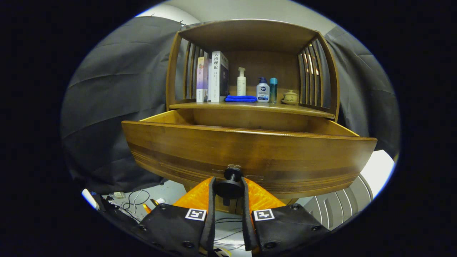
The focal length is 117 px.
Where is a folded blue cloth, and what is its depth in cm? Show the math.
Location: (241, 97)
Endpoints: (225, 98), (257, 99)
Size in pixels = sqrt((257 - 225)^2 + (99 - 98)^2) = 32 px
Actual size: about 13.3 cm
Depth = focal length * actual size / size in pixels = 117 * 13.3 / 32 = 48.6 cm
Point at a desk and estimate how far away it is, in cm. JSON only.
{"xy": [303, 110], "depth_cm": 28.1}
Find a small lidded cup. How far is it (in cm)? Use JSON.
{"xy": [290, 96], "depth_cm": 47.6}
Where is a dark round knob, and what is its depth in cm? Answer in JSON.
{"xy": [229, 187], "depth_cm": 11.8}
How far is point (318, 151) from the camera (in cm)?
12.6
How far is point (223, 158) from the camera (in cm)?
15.3
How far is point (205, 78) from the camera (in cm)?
43.5
